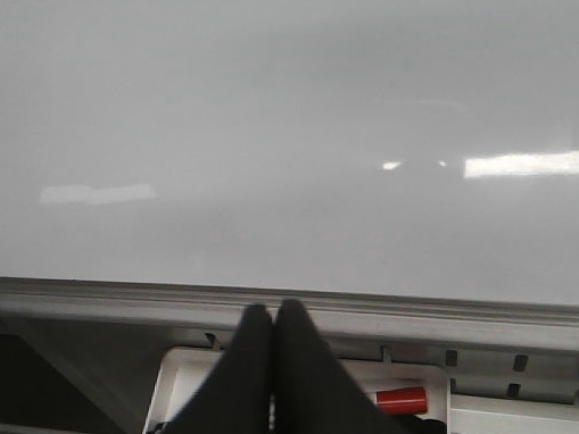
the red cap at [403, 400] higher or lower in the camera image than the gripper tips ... lower
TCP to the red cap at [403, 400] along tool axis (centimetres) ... 19.3
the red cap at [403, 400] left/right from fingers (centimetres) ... right: 8.2
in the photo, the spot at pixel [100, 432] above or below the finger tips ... below
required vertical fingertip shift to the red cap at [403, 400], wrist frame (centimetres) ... down: 18.3
